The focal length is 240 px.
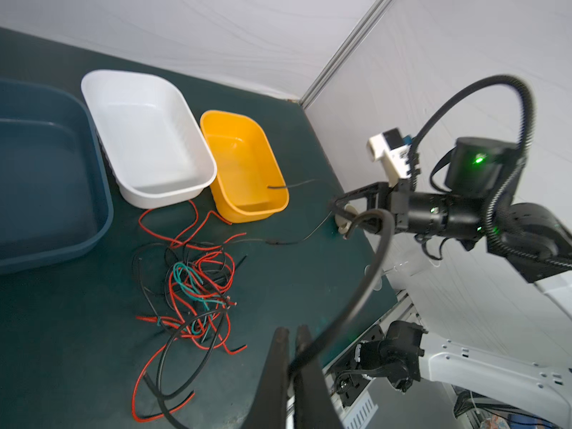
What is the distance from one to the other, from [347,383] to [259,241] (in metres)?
0.314

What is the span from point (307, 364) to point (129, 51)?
0.704 m

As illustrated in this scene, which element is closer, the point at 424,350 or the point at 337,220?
the point at 424,350

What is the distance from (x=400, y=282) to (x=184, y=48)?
862mm

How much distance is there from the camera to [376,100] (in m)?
0.747

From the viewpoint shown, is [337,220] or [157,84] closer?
[157,84]

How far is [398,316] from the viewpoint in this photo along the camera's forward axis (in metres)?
0.685

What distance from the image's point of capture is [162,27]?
0.520m

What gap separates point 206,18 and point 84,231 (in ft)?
1.629

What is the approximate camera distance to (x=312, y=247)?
60.8 centimetres

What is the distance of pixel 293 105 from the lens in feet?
2.835

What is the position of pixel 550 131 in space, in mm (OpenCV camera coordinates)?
(553, -163, 496)

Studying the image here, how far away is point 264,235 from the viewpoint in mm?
539

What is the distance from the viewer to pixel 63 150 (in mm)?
377

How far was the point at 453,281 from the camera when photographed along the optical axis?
0.660 metres

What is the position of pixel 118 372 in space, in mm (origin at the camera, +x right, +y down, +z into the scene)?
(-215, 188, 313)

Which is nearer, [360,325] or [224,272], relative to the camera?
[224,272]

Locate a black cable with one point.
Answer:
[376, 260]
